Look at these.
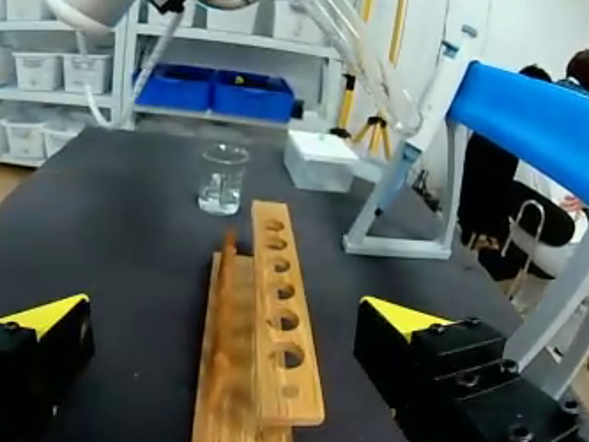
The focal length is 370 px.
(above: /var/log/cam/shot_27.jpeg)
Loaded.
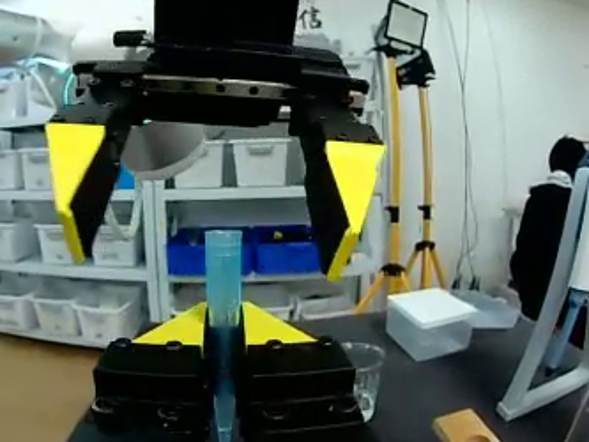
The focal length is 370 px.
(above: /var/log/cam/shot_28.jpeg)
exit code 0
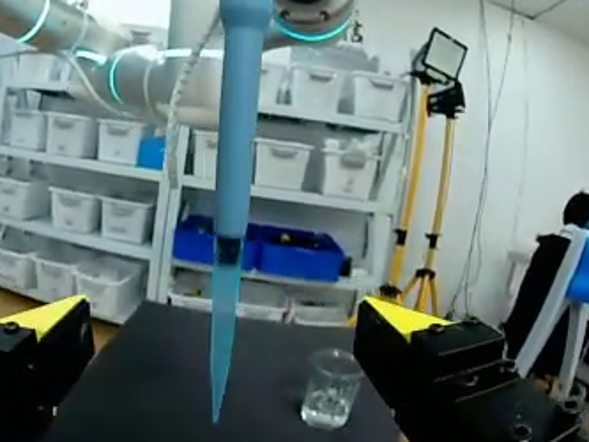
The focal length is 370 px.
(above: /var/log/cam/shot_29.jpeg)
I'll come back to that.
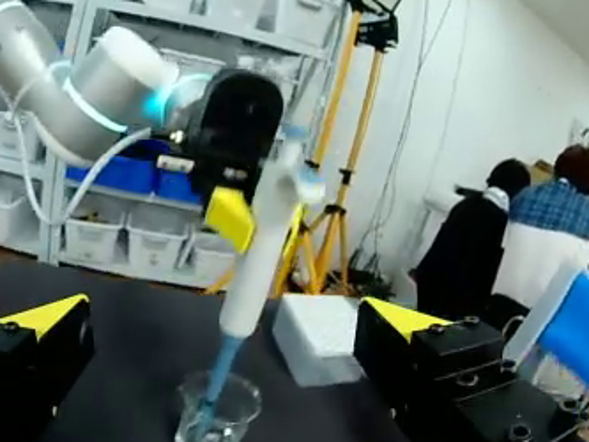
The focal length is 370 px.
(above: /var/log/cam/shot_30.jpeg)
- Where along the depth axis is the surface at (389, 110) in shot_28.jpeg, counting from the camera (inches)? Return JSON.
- {"value_in": 71.1}
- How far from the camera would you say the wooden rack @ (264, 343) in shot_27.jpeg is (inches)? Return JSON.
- {"value_in": 8.5}
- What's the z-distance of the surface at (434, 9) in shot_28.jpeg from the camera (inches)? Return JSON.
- {"value_in": 92.0}
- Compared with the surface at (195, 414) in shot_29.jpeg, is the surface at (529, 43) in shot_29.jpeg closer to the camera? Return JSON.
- {"value": false}
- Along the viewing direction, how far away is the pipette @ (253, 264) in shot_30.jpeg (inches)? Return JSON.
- {"value_in": 9.2}
